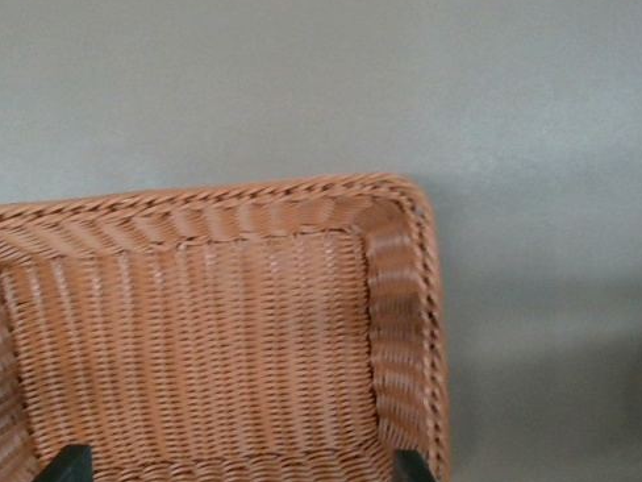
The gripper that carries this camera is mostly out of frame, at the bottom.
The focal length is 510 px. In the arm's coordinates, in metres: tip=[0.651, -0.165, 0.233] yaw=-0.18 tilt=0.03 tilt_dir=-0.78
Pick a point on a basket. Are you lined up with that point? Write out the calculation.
Basket: at (237, 340)
Spot straight below the gripper: (254, 333)
Offset right in the image ≈ -0.013 m
Offset up in the image ≈ -0.004 m
Image right, in the arm's axes = (cos(yaw), sin(yaw)) = (cos(-0.18), sin(-0.18)) = (0.984, -0.179)
Image up, in the arm's axes = (-sin(yaw), cos(yaw)) = (0.179, 0.984)
Move = offset right · image right + offset up · image up = -0.013 · (0.984, -0.179) + (-0.004) · (0.179, 0.984) = (-0.014, -0.002) m
Goal = tip + move = (0.651, -0.165) + (-0.014, -0.002) = (0.637, -0.167) m
Length of the move = √((-0.014)² + (-0.002)²) = 0.014 m
Lined up (within 0.02 m)? 0.014 < 0.02, so yes
